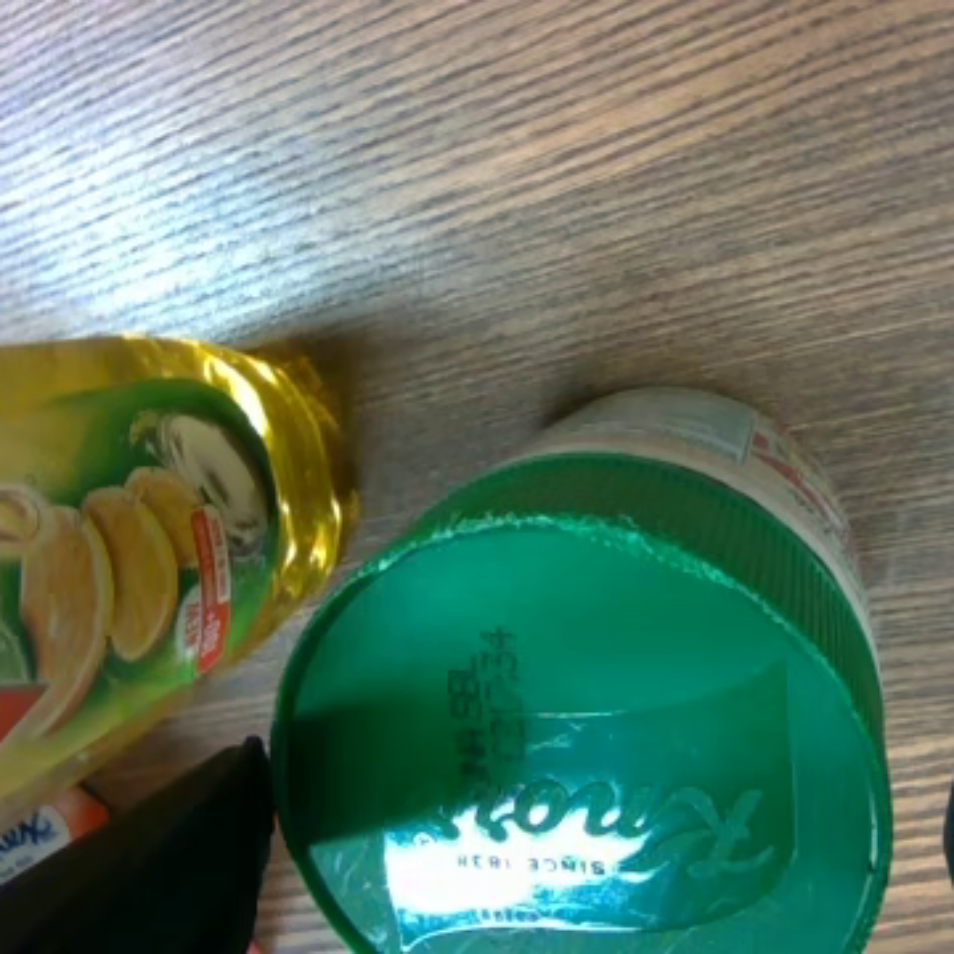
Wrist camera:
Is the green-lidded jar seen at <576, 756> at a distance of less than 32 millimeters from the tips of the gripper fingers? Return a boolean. true
